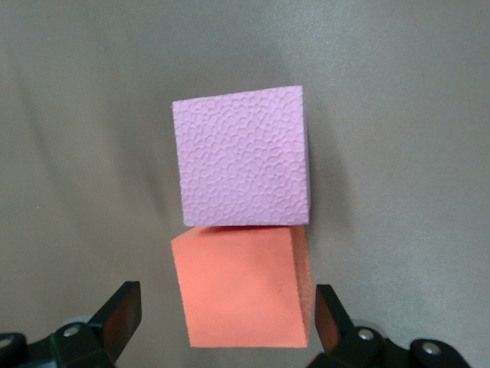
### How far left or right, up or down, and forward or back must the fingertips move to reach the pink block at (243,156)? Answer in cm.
I'd say 0.9 centimetres to the right, 7.8 centimetres up and 2.4 centimetres back.

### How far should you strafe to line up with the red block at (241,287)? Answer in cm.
Around 0.7 centimetres to the right.

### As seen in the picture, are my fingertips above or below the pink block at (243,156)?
In the picture, the fingertips are below the pink block at (243,156).

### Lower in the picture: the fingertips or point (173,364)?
Point (173,364) is lower in the picture.

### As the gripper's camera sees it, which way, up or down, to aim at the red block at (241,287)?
Up, in the camera frame.

